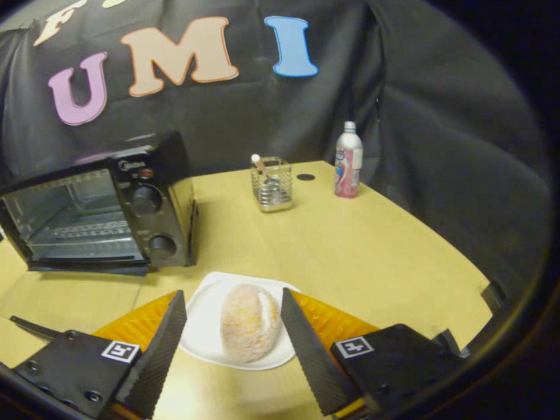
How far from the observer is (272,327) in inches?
7.35

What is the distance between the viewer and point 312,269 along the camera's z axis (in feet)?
1.032

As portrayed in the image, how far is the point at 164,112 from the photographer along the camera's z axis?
579 mm

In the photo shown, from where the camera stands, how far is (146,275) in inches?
10.89

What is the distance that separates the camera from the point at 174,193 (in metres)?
0.249

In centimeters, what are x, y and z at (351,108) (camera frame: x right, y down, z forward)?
(30.4, -45.1, 74.7)

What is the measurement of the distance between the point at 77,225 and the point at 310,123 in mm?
782

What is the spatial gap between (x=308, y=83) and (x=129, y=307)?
0.856 m

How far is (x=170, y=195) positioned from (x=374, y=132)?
0.887m

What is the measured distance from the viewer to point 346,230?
40.3 cm

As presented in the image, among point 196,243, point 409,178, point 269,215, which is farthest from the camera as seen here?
point 409,178

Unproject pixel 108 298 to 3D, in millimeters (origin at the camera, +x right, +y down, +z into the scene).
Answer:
(-239, 153, 220)

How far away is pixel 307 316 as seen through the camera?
0.106 metres

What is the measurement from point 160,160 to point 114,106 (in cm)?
61.5

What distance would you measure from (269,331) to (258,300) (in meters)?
0.041

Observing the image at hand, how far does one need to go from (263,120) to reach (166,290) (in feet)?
2.151

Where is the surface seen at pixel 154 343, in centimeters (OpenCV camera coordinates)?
(-5.0, 6.8, 6.6)

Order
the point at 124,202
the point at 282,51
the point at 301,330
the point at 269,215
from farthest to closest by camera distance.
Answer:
the point at 282,51 > the point at 269,215 > the point at 124,202 > the point at 301,330

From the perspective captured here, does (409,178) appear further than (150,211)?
Yes

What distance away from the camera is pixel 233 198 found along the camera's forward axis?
1.732 ft

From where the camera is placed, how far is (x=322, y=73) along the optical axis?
25.04 inches

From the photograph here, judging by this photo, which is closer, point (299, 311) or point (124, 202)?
point (299, 311)
